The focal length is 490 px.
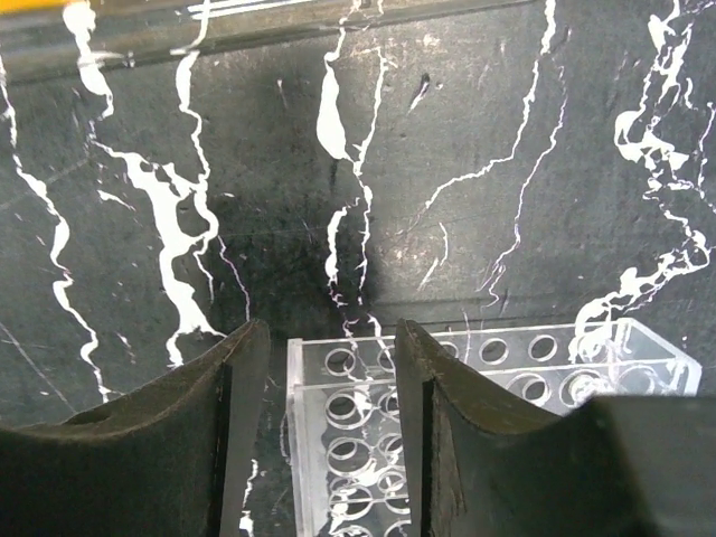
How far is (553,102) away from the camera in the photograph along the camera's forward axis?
15.6 centimetres

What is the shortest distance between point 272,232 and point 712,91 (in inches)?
6.01

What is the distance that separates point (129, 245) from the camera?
156 millimetres

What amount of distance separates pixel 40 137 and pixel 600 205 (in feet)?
0.596

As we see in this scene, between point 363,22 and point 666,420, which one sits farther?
point 363,22

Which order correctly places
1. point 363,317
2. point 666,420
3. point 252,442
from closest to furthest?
point 666,420
point 252,442
point 363,317

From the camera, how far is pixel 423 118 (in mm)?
153

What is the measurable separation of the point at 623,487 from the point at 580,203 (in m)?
0.153

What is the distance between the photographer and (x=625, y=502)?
0.107 feet

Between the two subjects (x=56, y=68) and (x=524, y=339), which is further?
(x=524, y=339)

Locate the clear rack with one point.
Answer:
(506, 369)

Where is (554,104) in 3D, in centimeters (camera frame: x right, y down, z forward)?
(6.3, -5.3, 15.6)

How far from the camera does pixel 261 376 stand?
0.141 metres

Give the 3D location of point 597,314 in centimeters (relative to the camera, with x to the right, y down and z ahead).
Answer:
(9.2, 1.8, 18.6)

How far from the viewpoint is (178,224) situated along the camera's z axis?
0.156 meters

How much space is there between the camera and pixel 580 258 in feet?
0.579

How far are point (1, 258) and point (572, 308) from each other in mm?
198

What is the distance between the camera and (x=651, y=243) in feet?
0.582
